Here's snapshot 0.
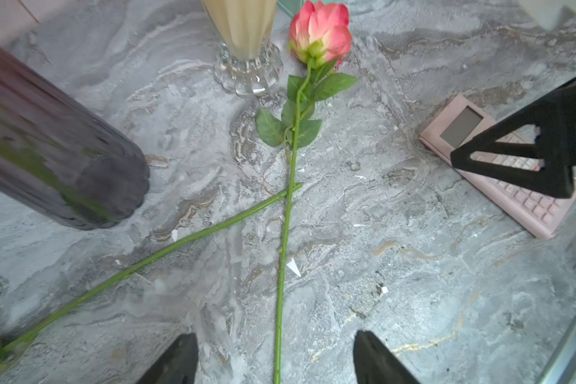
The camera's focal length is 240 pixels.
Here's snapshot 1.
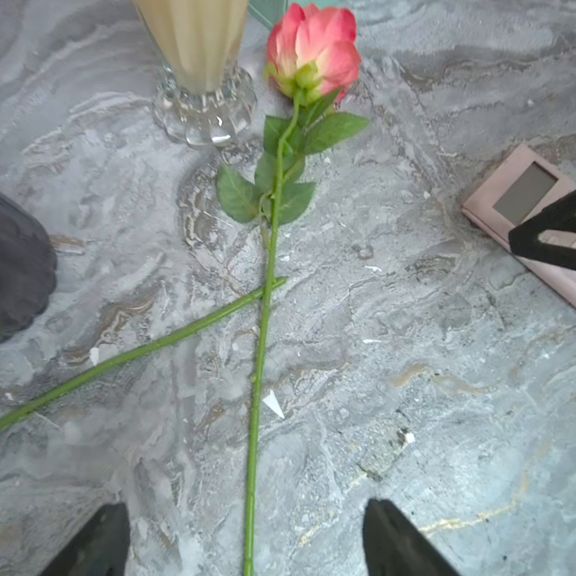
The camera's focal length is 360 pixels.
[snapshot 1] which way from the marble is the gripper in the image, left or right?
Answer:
Left.
